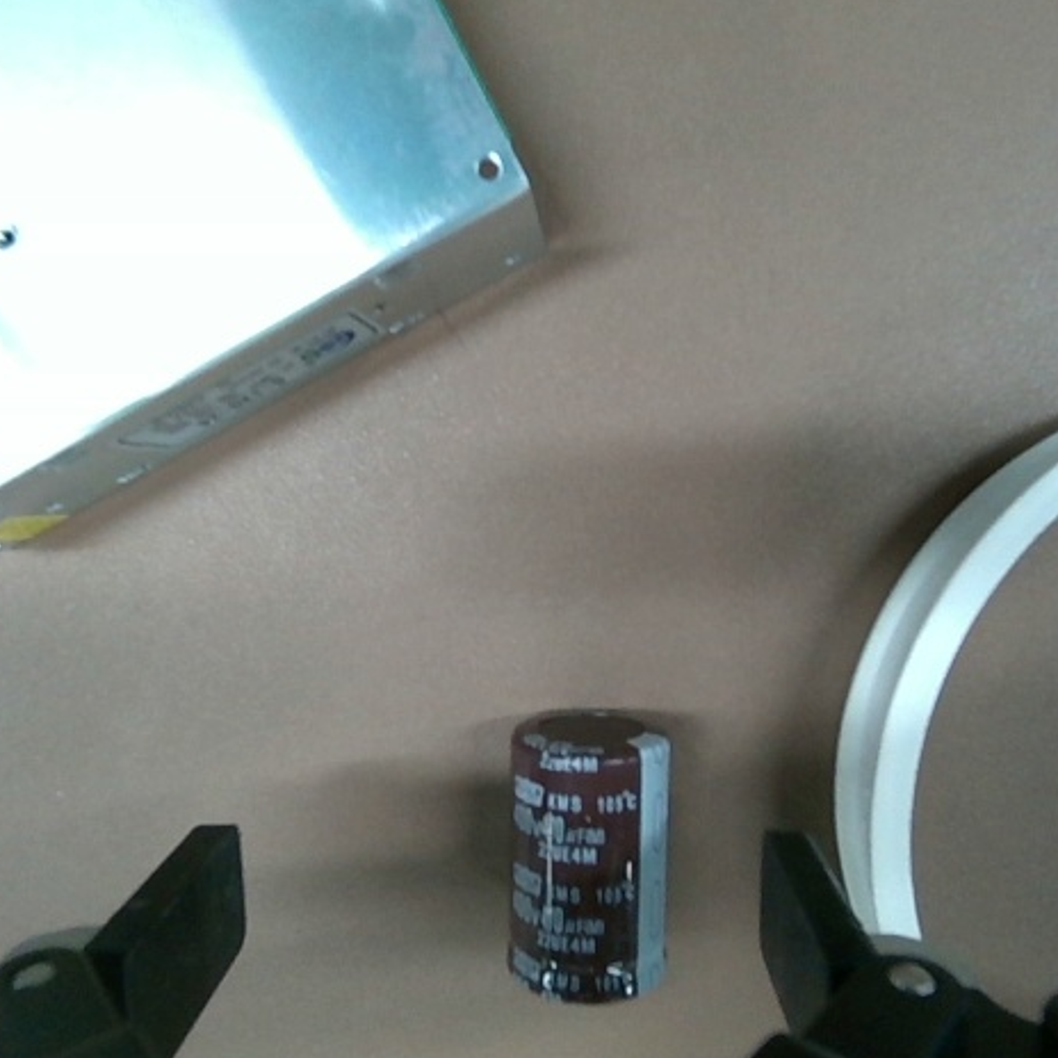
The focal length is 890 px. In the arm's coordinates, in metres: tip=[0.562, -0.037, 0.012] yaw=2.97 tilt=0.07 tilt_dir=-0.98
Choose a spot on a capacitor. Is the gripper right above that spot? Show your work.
Capacitor: at (591, 851)
Where the gripper would land: (501, 877)
Offset right in the image ≈ 0.017 m
Offset up in the image ≈ 0.008 m
Image right, in the arm's axes = (cos(yaw), sin(yaw)) = (cos(2.97), sin(2.97)) = (-0.985, 0.171)
Image up, in the arm's axes = (-sin(yaw), cos(yaw)) = (-0.171, -0.985)
Move = offset right · image right + offset up · image up = 0.017 · (-0.985, 0.171) + 0.008 · (-0.171, -0.985) = (-0.018, -0.005) m
New position = tip + move = (0.562, -0.037) + (-0.018, -0.005) = (0.544, -0.042) m
Distance to move = √((-0.018)² + (-0.005)²) = 0.019 m
Lined up (within 0.02 m)? 0.019 < 0.02, so yes
